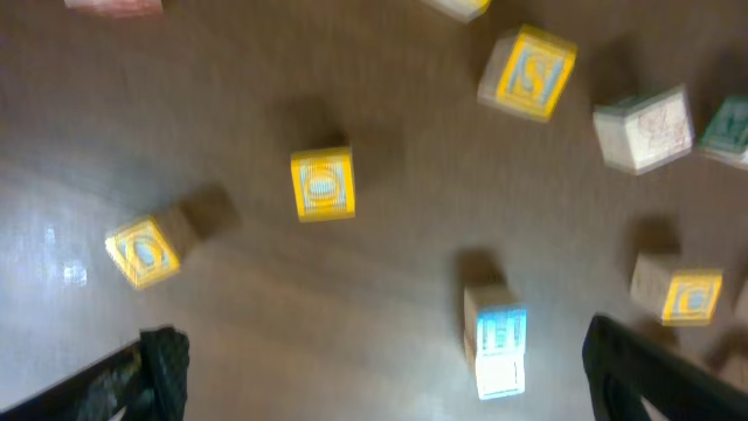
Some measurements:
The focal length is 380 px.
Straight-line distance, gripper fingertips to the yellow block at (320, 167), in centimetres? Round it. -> Approx. 12 centimetres.
